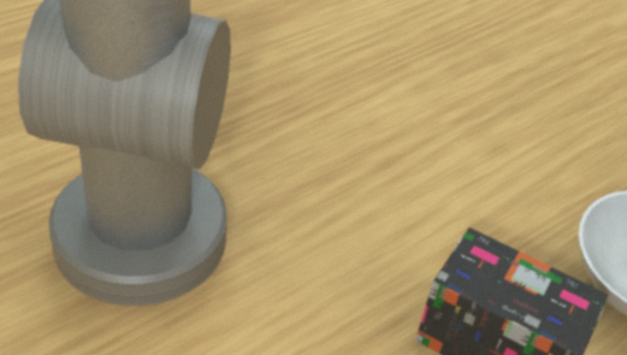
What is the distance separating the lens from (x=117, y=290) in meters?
0.678

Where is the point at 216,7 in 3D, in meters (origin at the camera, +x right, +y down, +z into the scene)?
(-0.108, -0.189, 0.990)

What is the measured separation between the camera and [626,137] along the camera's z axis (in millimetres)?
900

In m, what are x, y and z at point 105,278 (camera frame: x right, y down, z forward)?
(-0.155, 0.075, 0.672)

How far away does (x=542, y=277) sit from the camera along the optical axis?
654mm

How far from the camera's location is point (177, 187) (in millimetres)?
665

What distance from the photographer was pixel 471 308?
63.7 cm

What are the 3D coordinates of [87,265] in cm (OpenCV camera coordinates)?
(-16.9, 6.6, 67.6)

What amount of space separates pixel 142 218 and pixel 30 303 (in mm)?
113

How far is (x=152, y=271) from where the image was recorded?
67.7 centimetres

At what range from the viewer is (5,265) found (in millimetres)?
713

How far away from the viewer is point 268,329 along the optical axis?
2.268ft

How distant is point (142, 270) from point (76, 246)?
0.056 m

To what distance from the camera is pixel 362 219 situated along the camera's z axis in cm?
78.3
